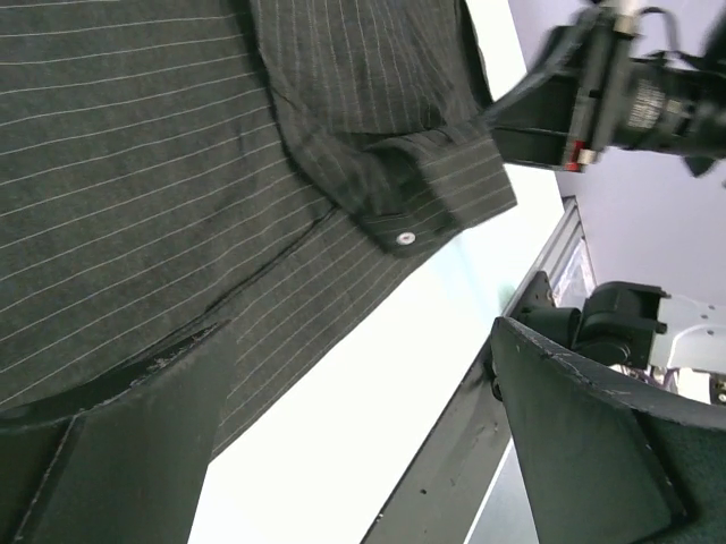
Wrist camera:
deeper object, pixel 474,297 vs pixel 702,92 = Pixel 474,297
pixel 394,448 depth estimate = 36.2cm
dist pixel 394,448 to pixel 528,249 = 34.5cm
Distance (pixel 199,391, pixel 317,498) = 22.0cm
